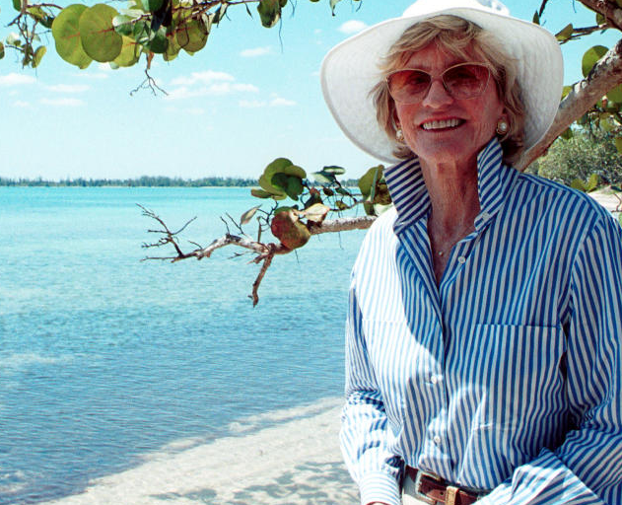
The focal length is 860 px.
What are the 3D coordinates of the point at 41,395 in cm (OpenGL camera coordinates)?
(-382, -202, -1215)

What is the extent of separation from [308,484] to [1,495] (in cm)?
269

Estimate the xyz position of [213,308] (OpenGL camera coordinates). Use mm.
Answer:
(-2425, -1388, -21364)

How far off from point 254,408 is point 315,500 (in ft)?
13.1

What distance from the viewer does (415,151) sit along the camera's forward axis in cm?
169

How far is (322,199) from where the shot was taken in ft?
9.60

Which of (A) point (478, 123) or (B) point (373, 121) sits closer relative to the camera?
(A) point (478, 123)

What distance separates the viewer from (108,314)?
21.1 meters

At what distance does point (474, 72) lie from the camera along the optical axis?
1642mm

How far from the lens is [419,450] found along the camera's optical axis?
1.60 metres

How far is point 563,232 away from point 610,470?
1.32 ft

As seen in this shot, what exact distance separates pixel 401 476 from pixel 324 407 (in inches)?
344

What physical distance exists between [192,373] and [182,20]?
11.1m

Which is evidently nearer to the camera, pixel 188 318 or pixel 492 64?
pixel 492 64

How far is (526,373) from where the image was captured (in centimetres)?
145

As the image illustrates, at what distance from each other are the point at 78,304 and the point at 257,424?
1435cm

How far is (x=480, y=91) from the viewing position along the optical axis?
1.64 m

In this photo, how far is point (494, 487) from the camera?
1476mm

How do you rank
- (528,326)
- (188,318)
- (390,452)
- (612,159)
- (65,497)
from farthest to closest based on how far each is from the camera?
(612,159) → (188,318) → (65,497) → (390,452) → (528,326)

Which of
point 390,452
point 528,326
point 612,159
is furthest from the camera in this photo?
point 612,159

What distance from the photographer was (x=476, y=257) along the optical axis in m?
1.54

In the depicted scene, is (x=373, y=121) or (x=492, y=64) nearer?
(x=492, y=64)

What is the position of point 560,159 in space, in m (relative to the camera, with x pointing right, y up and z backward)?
(9.35, 3.48, -32.40)
